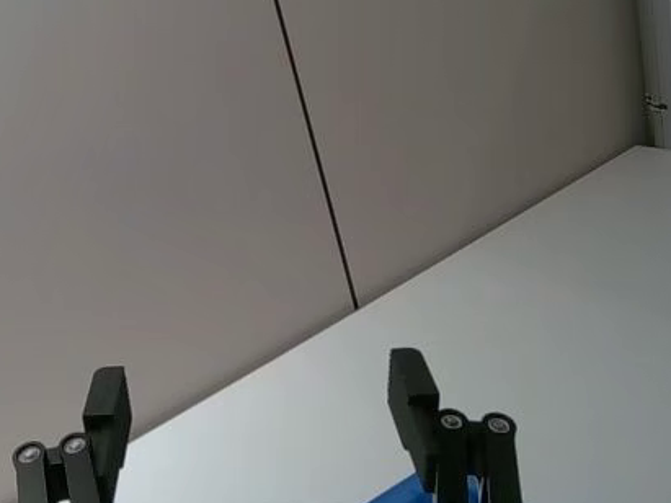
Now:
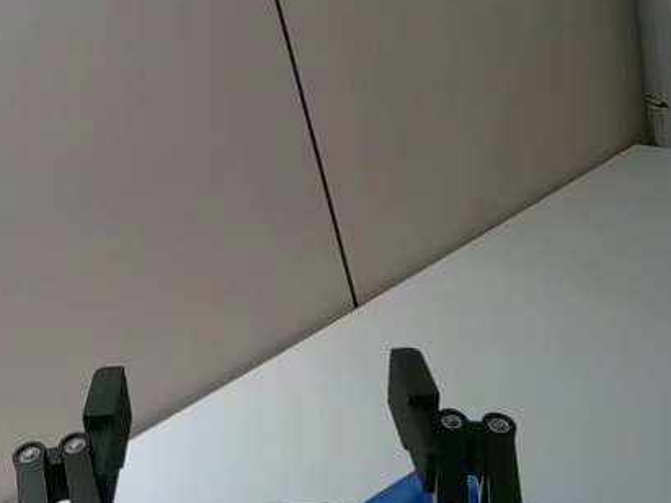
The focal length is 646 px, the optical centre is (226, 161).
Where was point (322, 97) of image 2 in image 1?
[322, 99]
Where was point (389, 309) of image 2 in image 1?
[390, 311]
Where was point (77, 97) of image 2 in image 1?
[78, 100]
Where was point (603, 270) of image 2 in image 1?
[603, 271]
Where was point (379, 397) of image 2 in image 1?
[379, 397]
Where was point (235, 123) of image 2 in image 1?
[236, 125]
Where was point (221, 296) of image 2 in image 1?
[222, 298]
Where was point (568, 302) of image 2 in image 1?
[569, 304]
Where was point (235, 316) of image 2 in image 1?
[236, 317]
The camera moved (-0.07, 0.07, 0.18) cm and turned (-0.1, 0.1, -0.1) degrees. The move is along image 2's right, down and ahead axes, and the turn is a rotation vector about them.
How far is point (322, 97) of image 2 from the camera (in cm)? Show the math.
Same point in image 1: (322, 99)
Lens distortion: small
Corrected for the turn = (322, 99) rotated by (0.1, -0.1, 0.1) degrees = (321, 98)
Shift in x = 321 - 322 = -1 px, too small to triangulate
Depth by eye ≈ 56.8 cm
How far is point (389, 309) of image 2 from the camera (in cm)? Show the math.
Same point in image 1: (390, 311)
Lens distortion: small
Corrected for the turn = (390, 311) rotated by (0.1, -0.1, 0.1) degrees = (388, 310)
Shift in x = 388 - 389 = -1 px, too small to triangulate
Depth by eye ≈ 59.2 cm
